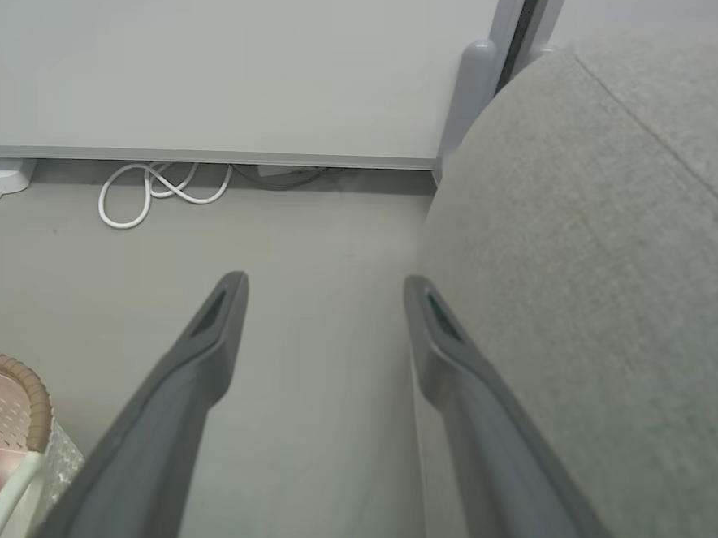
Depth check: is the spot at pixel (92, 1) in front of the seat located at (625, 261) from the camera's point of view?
nope
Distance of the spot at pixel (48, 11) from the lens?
41.2 centimeters
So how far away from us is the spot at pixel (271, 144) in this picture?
55.7 centimeters
